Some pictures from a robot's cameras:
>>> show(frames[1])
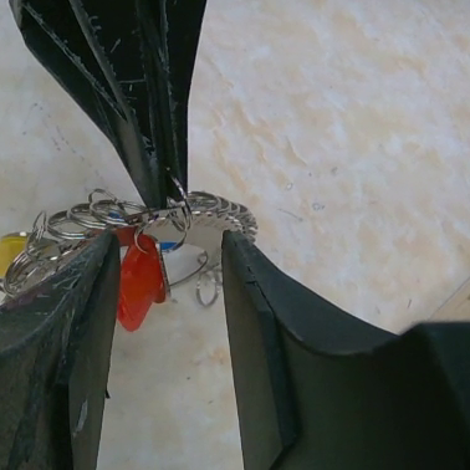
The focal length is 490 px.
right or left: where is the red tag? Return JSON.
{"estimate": "left"}
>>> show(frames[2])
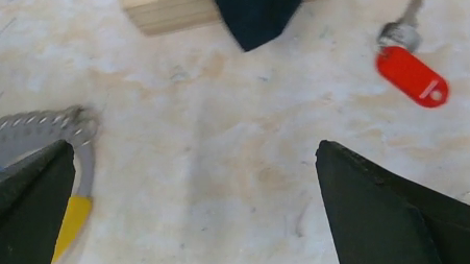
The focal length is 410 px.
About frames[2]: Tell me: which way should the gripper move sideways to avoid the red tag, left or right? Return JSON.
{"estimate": "left"}
